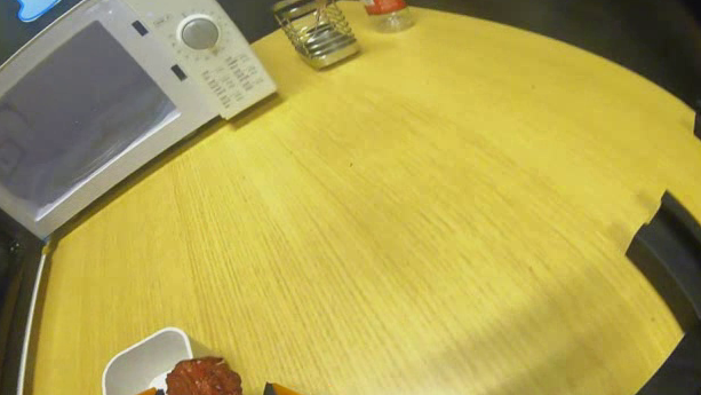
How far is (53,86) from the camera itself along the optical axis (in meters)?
0.302

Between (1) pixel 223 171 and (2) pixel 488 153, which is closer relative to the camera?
(2) pixel 488 153

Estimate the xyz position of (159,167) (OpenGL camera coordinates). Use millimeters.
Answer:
(-233, 48, -423)

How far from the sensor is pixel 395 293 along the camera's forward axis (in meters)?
0.208

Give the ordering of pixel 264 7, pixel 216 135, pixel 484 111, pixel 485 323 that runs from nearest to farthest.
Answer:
pixel 485 323, pixel 484 111, pixel 216 135, pixel 264 7

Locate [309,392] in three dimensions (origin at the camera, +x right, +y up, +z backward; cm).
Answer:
(-1.4, -11.5, -17.3)

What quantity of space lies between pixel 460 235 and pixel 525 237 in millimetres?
42

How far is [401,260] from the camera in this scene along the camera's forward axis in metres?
0.224

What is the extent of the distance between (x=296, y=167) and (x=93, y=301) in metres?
0.244

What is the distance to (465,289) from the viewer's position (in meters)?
0.196

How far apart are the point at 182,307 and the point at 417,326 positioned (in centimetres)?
17.3

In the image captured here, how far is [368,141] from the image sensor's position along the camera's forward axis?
0.322m

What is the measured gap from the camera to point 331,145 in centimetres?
33.5

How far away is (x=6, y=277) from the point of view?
266 mm

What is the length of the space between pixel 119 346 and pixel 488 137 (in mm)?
344

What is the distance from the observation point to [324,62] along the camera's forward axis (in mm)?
460

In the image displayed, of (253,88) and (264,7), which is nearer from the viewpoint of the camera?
(253,88)

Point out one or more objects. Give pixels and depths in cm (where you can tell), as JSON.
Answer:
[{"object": "round dial", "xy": [200, 32], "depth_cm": 33.2}, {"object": "wire holder", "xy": [317, 31]}, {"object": "white plate", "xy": [144, 361], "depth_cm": 17.4}, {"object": "white microwave", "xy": [109, 94], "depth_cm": 35.3}, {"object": "wooden table", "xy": [407, 210], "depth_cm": 25.1}]
